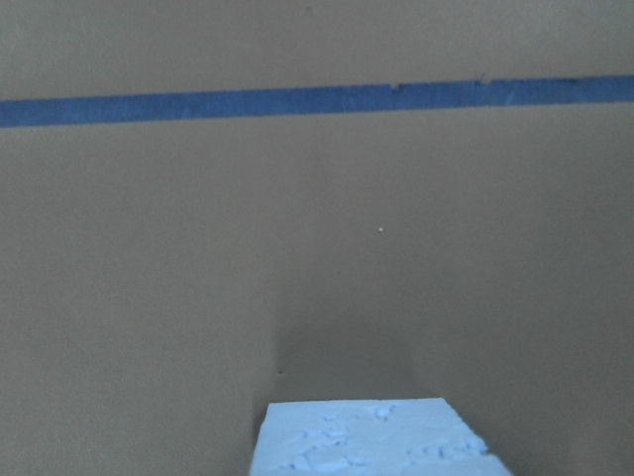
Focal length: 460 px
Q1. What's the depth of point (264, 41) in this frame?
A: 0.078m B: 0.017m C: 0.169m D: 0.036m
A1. C: 0.169m

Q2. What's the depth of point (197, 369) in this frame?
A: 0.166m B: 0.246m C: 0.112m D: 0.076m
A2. A: 0.166m

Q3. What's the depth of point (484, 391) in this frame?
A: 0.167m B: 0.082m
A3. A: 0.167m

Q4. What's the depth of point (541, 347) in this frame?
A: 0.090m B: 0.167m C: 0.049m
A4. B: 0.167m

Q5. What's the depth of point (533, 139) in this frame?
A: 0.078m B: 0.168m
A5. B: 0.168m

